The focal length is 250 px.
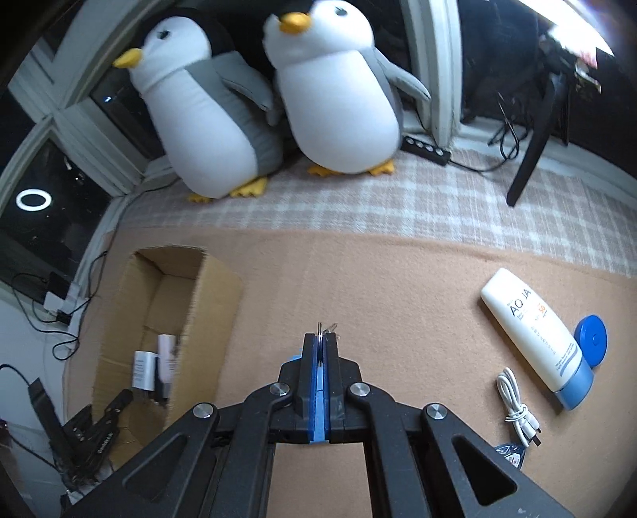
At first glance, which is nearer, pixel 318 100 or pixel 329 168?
pixel 318 100

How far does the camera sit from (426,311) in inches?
7.58

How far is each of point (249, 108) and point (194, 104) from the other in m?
0.067

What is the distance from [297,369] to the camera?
9.3 cm

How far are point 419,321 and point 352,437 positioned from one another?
14.6 centimetres

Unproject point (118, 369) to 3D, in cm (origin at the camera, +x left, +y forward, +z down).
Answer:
(27.1, 23.0, 12.5)

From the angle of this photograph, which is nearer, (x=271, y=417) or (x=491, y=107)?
(x=271, y=417)

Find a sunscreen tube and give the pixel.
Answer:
(534, 330)

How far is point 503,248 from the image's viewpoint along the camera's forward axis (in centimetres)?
19.0

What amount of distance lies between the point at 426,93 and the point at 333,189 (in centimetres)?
15.5

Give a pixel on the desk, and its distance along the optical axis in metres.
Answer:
(398, 279), 0.211 metres

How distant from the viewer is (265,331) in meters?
0.227

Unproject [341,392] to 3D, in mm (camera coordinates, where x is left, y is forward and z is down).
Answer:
(-7, 78, 40)

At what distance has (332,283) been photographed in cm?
22.8

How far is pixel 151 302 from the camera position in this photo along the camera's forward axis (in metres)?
0.286

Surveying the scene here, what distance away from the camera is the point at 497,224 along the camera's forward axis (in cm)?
20.2

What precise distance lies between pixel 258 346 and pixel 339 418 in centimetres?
16.9

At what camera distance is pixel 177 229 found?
13.52 inches

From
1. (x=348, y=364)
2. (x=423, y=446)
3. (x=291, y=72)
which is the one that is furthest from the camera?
(x=291, y=72)
